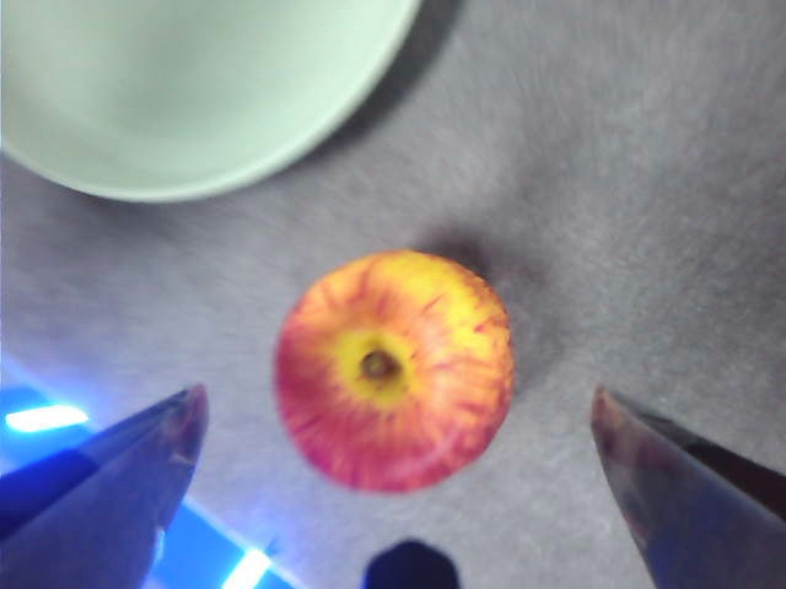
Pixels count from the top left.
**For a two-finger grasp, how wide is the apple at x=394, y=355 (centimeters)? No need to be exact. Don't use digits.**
six centimetres

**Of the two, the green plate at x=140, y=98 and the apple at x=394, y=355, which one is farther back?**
the green plate

